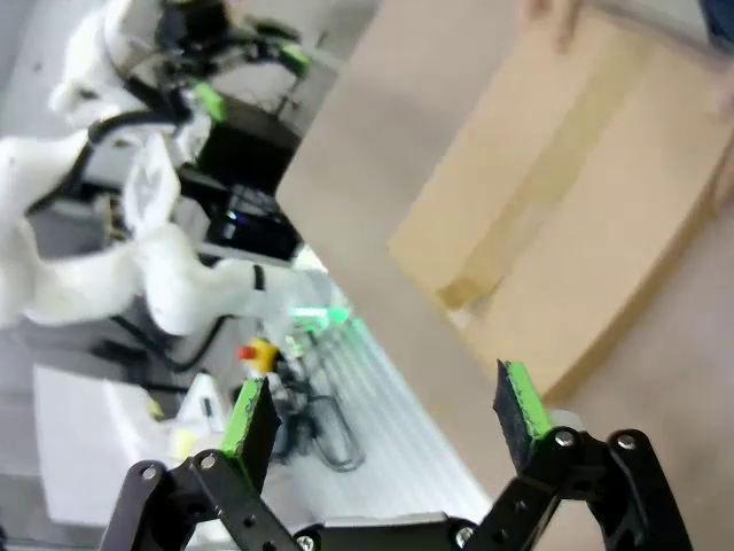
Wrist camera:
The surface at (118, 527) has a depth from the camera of 72mm.
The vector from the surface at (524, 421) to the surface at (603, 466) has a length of 27mm.
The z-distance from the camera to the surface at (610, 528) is 82mm.
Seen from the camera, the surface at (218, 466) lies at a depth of 97mm.
